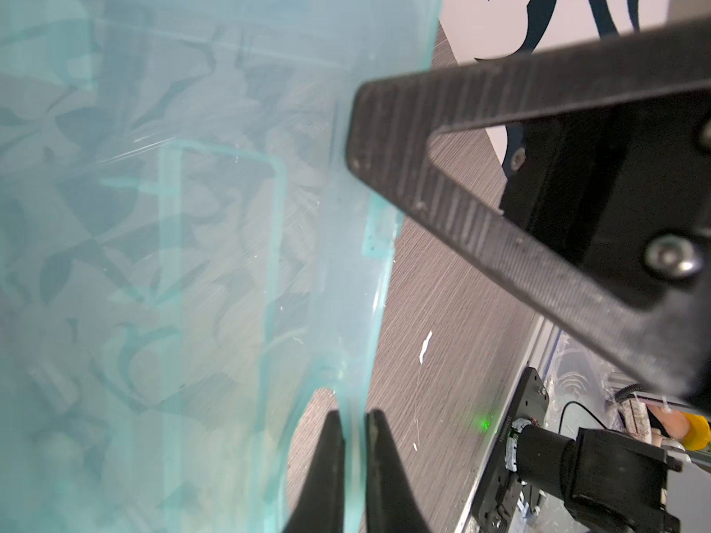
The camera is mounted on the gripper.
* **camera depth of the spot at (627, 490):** 287 mm
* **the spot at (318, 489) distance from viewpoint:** 63 mm
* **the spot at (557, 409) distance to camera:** 496 mm
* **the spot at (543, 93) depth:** 53 mm
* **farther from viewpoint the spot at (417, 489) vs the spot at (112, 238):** the spot at (112, 238)
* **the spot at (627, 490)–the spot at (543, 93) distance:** 386 mm
